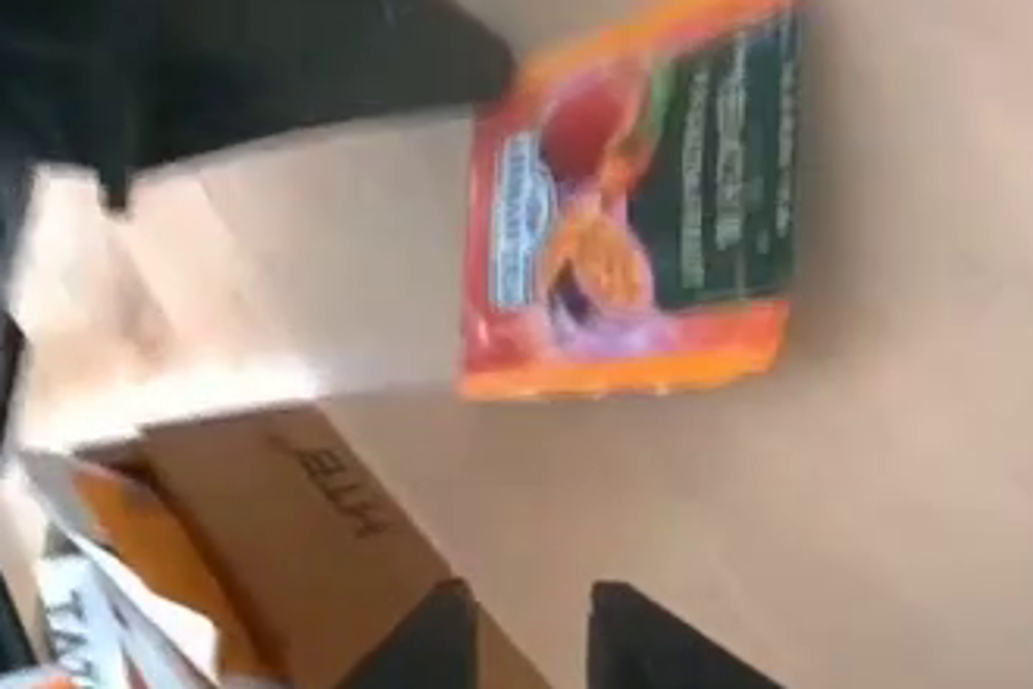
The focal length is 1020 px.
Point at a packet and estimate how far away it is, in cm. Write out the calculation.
Location: (633, 148)
Opposite edges: (625, 389), (638, 19)
Apparent size = sqrt((638 - 625)**2 + (389 - 19)**2) = 370 px
Real size ~ 6.3 cm
Depth = focal length * real size / apparent size = 1020 * 6.3 / 370 = 17.4 cm
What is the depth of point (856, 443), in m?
0.156
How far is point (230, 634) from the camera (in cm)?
19.2
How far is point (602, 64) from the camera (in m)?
0.178
